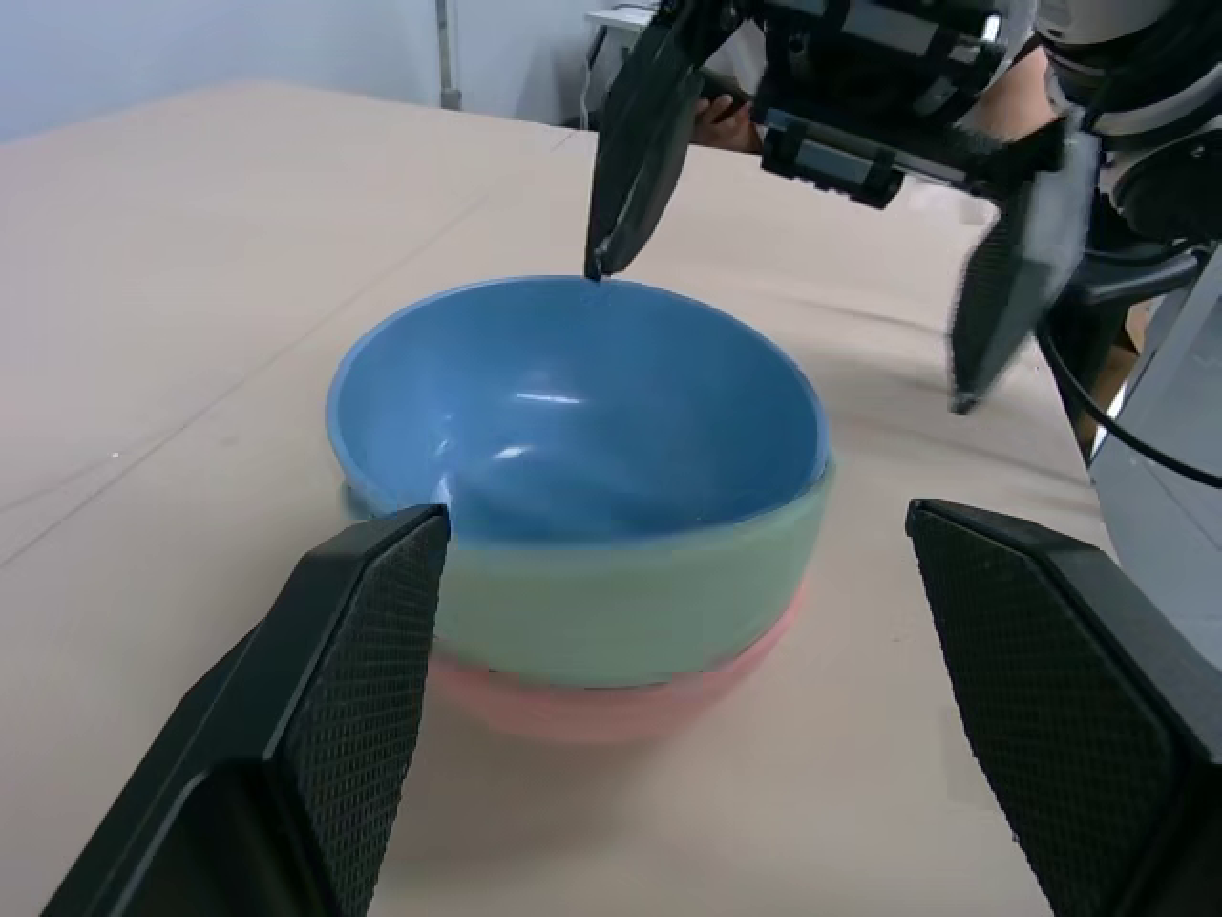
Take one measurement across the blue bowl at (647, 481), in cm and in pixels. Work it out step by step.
True size ≈ 12.7 cm
Edge pixels: (348, 481), (825, 481)
Size in pixels = 825 − 348 = 477 px
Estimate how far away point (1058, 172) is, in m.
0.159
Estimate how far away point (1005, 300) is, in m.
0.145
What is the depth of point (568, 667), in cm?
19.0
